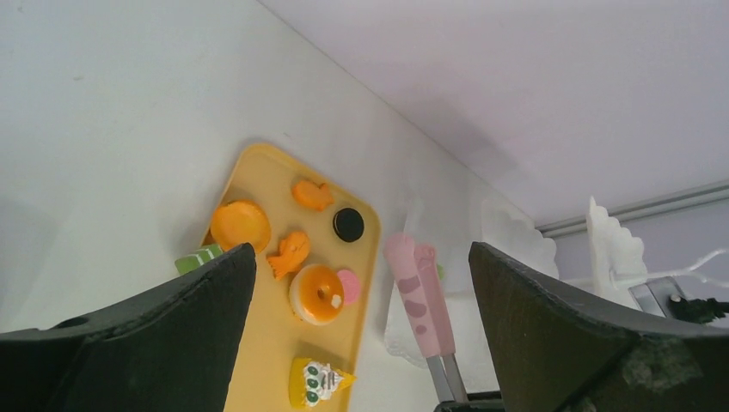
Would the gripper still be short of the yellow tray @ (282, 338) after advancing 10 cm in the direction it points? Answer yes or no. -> no
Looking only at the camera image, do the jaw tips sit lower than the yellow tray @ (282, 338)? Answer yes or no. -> No.
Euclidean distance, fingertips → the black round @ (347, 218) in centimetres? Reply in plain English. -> Around 35.7 cm to the black round @ (347, 218).
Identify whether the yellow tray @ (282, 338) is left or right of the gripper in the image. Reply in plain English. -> Looks like left.
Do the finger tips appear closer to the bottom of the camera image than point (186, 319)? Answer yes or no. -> No.
